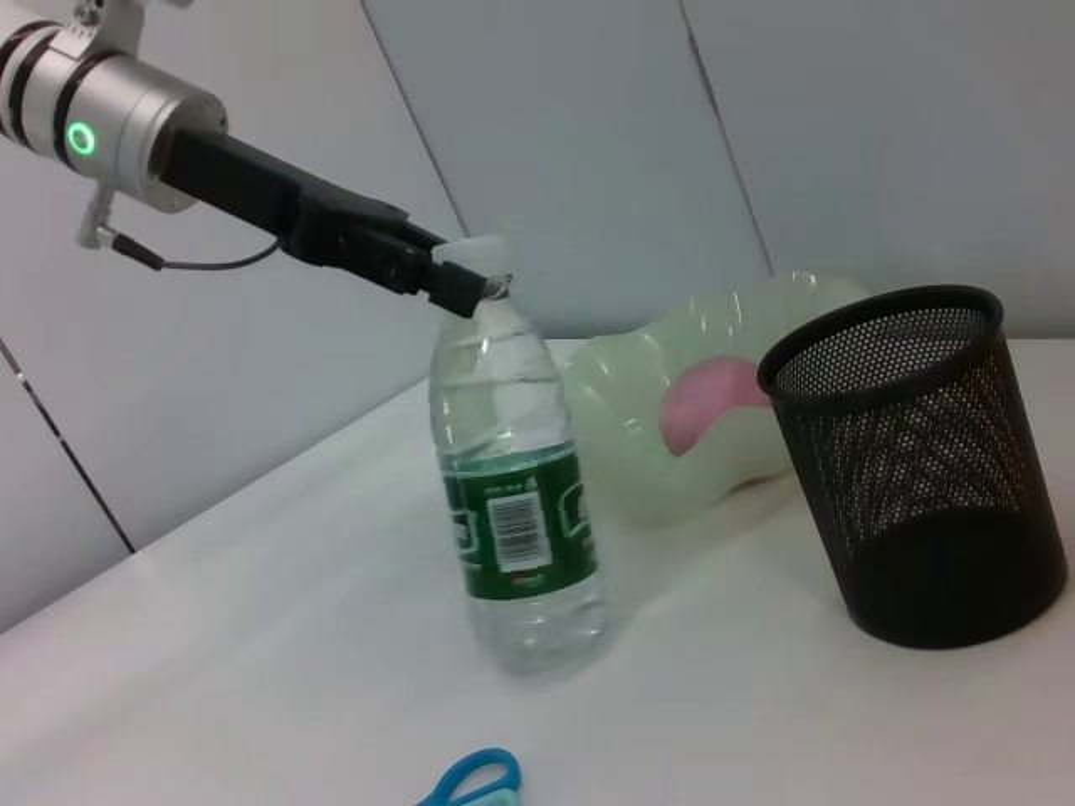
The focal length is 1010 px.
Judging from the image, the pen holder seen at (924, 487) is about 13.0 cm long.
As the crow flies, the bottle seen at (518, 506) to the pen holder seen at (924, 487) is 16.1 cm.
